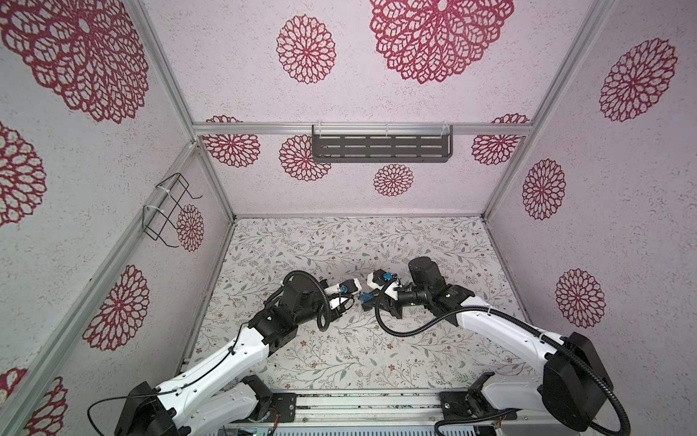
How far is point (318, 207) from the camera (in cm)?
125.1
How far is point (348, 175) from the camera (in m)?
1.116
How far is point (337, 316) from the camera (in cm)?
65.2
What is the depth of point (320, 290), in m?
0.529
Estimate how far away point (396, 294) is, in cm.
69.9
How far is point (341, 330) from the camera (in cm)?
90.6
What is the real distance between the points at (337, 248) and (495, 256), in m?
0.643
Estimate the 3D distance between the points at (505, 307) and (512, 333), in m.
0.540
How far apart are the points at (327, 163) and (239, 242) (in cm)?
49.3
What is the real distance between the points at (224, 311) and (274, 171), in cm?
56.3
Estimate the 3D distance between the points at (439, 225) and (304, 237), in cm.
60.3
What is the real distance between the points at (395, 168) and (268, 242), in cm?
60.8
